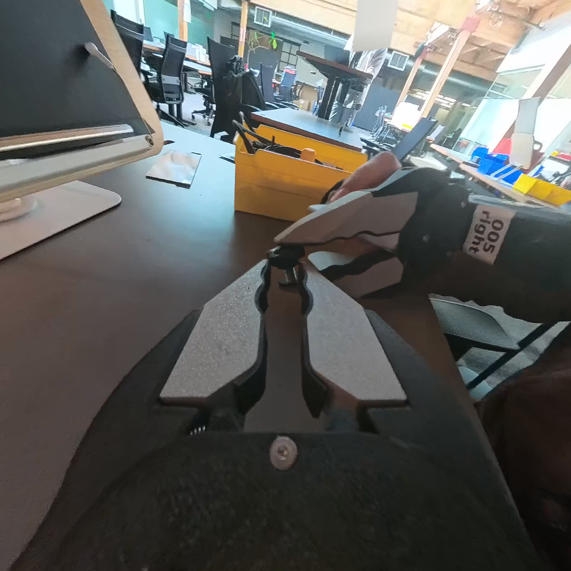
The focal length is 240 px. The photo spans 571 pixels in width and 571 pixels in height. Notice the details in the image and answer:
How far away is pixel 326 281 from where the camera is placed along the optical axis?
4.44 inches

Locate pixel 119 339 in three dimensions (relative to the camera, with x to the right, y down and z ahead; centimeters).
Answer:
(-13.1, 4.3, 18.9)

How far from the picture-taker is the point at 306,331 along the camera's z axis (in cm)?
8.6

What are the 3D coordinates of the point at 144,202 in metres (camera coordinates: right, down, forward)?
(-0.207, -0.122, 0.351)

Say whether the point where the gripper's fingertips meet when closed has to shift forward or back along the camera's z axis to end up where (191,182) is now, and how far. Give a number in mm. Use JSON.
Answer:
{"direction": "forward", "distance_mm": 287}

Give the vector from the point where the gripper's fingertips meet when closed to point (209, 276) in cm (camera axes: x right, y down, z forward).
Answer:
(-8.5, 0.4, 11.5)

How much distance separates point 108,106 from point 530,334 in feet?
4.44

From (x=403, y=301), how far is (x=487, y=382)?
1415 mm

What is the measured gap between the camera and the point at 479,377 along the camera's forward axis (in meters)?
1.13

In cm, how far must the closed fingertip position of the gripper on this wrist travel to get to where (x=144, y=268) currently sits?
17.9

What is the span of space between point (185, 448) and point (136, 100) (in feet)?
1.29

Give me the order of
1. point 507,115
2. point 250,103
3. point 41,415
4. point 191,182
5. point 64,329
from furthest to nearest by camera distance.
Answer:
1. point 507,115
2. point 250,103
3. point 191,182
4. point 64,329
5. point 41,415

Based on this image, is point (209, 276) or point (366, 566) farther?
point (209, 276)

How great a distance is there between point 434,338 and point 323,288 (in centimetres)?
24.4

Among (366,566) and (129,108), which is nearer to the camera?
(366,566)

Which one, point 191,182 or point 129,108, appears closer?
point 129,108

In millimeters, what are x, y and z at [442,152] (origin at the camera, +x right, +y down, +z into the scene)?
(1942, -1641, 2960)

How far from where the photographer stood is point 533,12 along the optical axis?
432.6 cm

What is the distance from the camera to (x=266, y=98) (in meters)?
2.78

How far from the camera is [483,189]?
180.1 cm

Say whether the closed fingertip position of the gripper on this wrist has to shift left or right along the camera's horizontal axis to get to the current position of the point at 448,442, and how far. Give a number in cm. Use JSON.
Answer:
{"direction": "right", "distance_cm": 3.8}

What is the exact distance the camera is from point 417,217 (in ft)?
0.56

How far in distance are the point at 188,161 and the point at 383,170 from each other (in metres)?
0.48

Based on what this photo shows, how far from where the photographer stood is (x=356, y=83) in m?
2.48

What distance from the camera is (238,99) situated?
173.5cm

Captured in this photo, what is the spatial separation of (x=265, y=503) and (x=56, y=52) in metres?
0.36

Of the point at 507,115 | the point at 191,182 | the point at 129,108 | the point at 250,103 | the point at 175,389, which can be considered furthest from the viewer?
the point at 507,115
